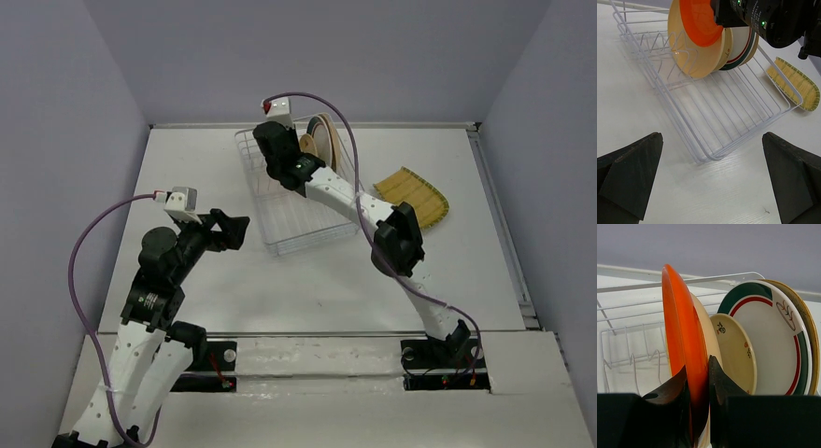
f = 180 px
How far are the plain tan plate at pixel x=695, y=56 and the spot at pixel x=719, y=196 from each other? About 12.4 inches, straight-line.
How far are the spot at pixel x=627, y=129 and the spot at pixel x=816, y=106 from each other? About 22.4 inches, straight-line.
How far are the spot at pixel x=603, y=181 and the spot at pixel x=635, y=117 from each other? About 13.1 inches, straight-line.
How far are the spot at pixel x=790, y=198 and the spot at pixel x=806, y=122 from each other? About 22.3 inches, straight-line.
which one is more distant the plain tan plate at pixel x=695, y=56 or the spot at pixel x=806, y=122 That would be the spot at pixel x=806, y=122.
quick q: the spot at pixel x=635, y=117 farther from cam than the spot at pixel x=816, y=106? no
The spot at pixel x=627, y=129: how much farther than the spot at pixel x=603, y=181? The spot at pixel x=627, y=129 sits 11.6 inches further back.
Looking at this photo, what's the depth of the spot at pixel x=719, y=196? The camera is 14.6 inches from the spot at pixel x=719, y=196.
